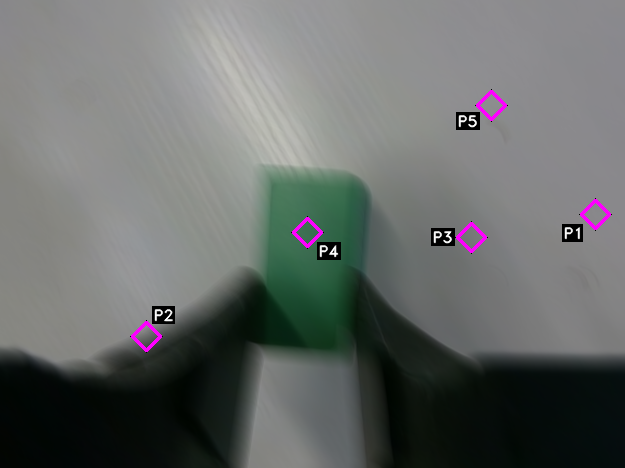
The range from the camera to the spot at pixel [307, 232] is 0.135 m.
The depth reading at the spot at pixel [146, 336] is 0.222 m.
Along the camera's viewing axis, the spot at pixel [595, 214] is 0.200 m out.
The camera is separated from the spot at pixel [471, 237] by 0.206 m.
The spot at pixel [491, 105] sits 0.199 m from the camera.
